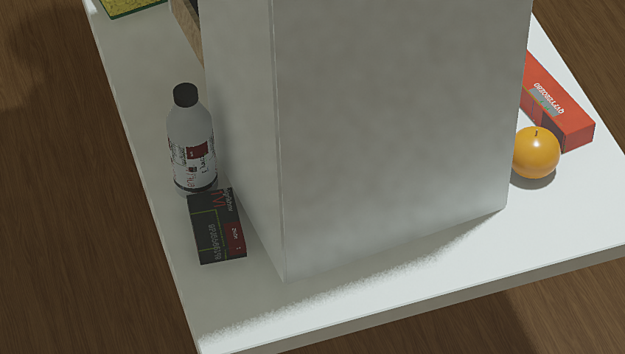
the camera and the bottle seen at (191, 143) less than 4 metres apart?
Yes
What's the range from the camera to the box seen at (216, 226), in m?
1.7 metres
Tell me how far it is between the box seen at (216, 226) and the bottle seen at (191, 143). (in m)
0.1 metres
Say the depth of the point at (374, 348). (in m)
2.4 metres
